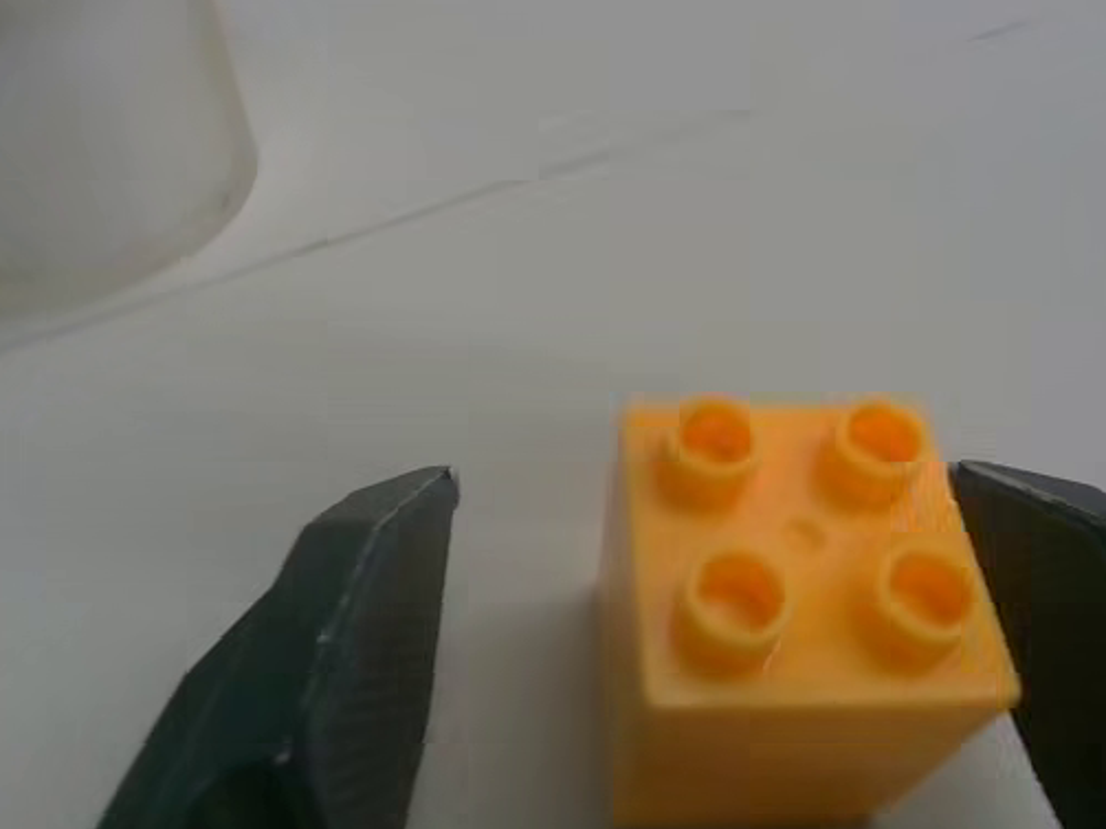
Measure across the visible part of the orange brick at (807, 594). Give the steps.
Real size ≈ 4.5 cm
Edge pixels: (803, 407), (813, 822)
Apparent size = √((813 - 803)² + (822 - 407)²) = 415 px
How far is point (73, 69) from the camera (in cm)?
12.6
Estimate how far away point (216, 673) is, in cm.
6.2
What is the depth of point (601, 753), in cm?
9.7
